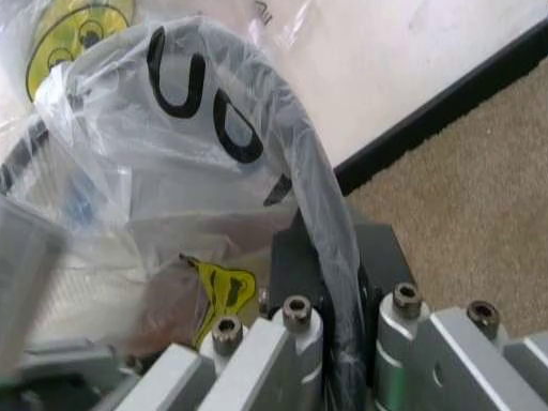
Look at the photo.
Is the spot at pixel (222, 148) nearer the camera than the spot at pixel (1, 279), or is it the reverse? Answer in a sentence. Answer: The spot at pixel (1, 279) is nearer the lens.
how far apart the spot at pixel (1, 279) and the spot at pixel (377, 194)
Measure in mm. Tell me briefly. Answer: About 513 mm.
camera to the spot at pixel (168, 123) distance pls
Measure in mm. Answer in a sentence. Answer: The depth is 137 mm.
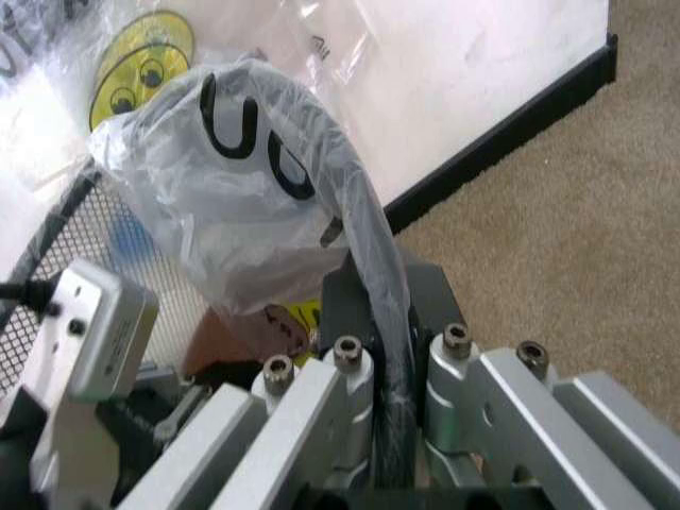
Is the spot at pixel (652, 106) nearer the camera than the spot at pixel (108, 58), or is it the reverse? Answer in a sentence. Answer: The spot at pixel (108, 58) is nearer the lens.
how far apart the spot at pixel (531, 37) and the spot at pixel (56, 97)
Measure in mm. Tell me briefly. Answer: About 554 mm.
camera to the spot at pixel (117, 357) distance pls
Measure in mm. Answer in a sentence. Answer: The depth is 153 mm.
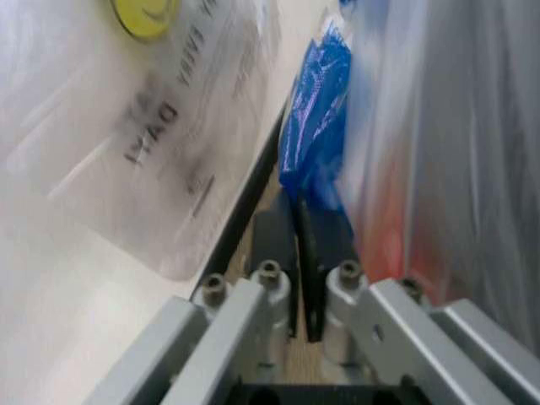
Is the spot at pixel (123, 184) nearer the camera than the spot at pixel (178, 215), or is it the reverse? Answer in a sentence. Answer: The spot at pixel (123, 184) is nearer the lens.
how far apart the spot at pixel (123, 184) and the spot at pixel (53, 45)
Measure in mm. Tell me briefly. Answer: About 86 mm.
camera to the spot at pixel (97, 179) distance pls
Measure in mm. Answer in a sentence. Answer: The depth is 216 mm.
